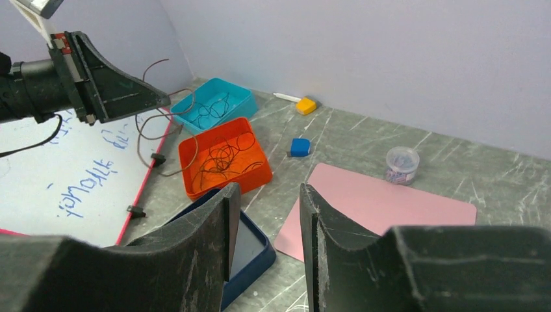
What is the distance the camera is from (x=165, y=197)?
0.664m

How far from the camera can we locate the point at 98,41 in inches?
29.06

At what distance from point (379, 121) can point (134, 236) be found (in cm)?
62.0

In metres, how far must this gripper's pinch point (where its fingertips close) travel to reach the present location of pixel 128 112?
0.277

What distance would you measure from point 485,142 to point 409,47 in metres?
0.258

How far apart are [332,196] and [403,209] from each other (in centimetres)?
13.4

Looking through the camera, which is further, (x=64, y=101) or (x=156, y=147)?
(x=156, y=147)

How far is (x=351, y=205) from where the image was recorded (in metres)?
0.553

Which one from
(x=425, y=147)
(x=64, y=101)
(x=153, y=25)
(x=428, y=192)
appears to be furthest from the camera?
(x=153, y=25)

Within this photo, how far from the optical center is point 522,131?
0.524m

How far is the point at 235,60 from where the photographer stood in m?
0.846

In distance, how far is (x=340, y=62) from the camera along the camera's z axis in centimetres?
64.6

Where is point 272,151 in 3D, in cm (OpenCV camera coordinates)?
(-2.0, -0.9, 69.3)

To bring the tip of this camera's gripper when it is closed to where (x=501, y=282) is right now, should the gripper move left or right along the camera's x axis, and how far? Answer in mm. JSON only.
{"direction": "right", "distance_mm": 30}

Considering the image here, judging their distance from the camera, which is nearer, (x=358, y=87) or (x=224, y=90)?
(x=358, y=87)

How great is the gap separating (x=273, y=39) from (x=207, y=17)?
22.5cm

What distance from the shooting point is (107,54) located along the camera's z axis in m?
0.769

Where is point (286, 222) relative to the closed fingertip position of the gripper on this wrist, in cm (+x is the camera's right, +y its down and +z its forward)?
(1.8, 11.4, 40.4)

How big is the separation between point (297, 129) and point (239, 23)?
0.316 m

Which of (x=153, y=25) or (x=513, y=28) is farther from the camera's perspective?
(x=153, y=25)

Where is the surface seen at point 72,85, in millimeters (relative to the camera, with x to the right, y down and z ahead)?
(-220, -73, 295)

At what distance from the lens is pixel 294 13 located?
62.2 cm

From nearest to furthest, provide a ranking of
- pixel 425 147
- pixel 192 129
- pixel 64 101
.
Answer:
1. pixel 64 101
2. pixel 425 147
3. pixel 192 129

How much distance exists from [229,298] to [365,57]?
0.537 metres

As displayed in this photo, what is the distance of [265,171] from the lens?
1.995 ft

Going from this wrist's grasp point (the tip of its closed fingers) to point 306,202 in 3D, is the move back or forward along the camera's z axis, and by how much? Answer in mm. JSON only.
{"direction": "back", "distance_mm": 38}

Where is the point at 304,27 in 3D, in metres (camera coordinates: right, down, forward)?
(0.054, -0.288, 0.636)
